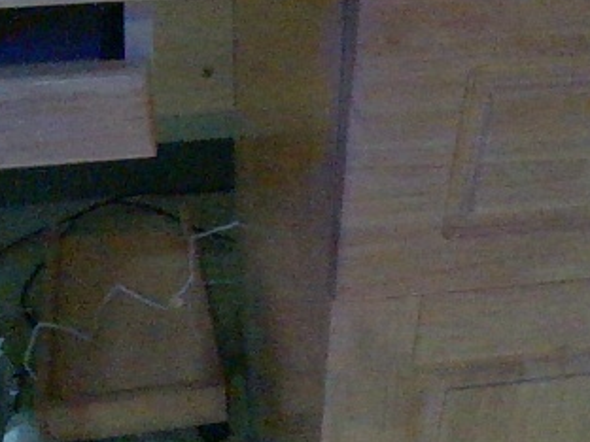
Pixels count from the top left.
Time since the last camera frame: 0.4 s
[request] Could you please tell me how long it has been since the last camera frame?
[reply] 0.4 s
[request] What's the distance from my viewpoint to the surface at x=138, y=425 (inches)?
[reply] 37.9
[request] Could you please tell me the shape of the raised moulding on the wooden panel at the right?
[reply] Rectangular
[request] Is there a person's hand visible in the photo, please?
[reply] No, there isn't.
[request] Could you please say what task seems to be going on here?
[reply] No clear task can be seen; the camera is just facing some wooden furniture and cables.
